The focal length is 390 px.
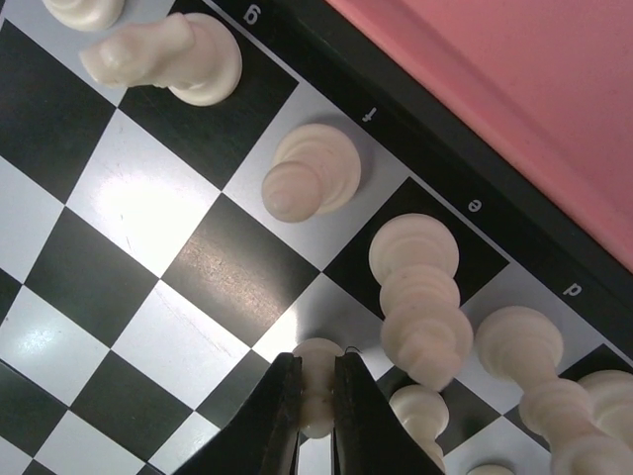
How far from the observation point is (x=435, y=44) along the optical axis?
88mm

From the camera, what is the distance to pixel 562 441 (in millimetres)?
62

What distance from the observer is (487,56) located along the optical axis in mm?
89

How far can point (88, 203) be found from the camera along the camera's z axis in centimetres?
10.1

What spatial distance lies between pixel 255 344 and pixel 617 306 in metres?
0.090

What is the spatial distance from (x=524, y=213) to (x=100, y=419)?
141 mm

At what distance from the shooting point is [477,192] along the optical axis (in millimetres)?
86

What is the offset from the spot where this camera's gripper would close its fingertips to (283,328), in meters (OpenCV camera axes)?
(-0.010, -0.009, 0.009)

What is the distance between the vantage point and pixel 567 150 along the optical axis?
93 millimetres

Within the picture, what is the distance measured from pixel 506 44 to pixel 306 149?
0.176ft

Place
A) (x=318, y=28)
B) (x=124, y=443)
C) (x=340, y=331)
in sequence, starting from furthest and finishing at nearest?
(x=124, y=443) > (x=340, y=331) > (x=318, y=28)

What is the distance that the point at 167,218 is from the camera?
0.325 feet

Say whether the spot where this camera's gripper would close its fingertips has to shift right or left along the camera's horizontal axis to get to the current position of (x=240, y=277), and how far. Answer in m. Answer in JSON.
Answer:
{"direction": "left", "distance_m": 0.021}

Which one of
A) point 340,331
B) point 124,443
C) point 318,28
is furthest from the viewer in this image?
point 124,443

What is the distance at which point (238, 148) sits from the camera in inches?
3.57

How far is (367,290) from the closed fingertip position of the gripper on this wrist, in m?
0.024

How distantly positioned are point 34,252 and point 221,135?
0.067 m

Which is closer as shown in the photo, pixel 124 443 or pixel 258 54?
pixel 258 54

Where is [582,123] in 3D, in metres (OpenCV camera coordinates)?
(0.063, -0.027, 0.091)

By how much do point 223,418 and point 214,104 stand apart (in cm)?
9.1

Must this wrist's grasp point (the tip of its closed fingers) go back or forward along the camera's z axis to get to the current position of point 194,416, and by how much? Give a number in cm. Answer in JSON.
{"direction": "forward", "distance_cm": 2.4}

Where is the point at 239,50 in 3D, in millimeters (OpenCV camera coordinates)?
(-16, -39, 81)

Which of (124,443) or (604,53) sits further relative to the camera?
(124,443)

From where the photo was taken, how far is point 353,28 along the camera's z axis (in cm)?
8.0

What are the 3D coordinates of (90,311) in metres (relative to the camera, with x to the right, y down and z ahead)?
(-0.066, 0.022, 0.112)

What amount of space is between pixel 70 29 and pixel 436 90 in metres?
0.083

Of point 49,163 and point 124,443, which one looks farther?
point 124,443
